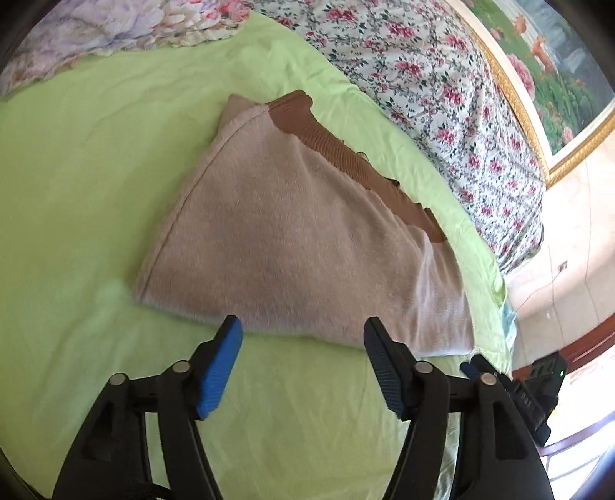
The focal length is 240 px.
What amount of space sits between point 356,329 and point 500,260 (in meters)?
0.853

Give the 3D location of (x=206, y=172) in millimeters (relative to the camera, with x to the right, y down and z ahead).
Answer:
(-69, -61, 152)

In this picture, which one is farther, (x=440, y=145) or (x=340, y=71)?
(x=440, y=145)

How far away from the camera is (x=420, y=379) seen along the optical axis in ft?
0.221

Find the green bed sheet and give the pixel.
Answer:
(77, 192)

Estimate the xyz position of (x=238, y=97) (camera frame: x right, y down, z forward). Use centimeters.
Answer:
(-7.6, -19.0, 22.6)

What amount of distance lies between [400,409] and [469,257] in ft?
2.259

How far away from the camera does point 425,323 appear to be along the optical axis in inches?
10.99

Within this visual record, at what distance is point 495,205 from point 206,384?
2.599 feet

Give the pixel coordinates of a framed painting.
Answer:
(557, 77)

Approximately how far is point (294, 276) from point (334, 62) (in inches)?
18.13

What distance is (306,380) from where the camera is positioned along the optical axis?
142mm

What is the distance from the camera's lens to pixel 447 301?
0.338 meters

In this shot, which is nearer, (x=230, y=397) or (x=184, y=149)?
(x=230, y=397)

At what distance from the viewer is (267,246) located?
165 millimetres

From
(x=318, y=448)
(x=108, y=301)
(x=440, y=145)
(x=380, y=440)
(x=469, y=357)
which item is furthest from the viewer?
(x=440, y=145)

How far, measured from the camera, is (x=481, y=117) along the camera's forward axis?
1.141 feet

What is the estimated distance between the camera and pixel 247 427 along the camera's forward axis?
106mm

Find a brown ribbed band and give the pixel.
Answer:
(346, 157)

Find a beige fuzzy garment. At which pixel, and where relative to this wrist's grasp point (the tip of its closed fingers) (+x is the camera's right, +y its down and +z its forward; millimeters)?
(291, 239), offset (-8, -49, 46)

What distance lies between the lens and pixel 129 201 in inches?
4.95
